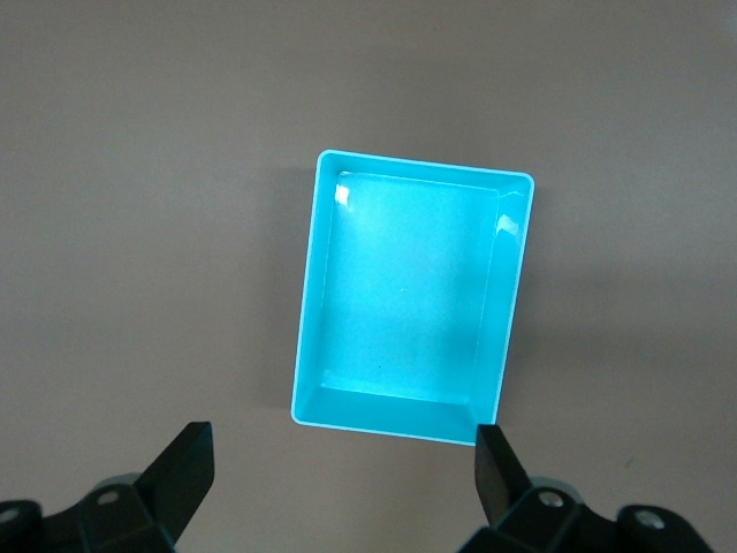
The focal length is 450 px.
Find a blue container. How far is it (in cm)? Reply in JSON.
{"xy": [416, 248], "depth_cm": 60.3}
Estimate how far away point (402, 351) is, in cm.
62.1
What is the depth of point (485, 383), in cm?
56.6
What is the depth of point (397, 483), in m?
0.645
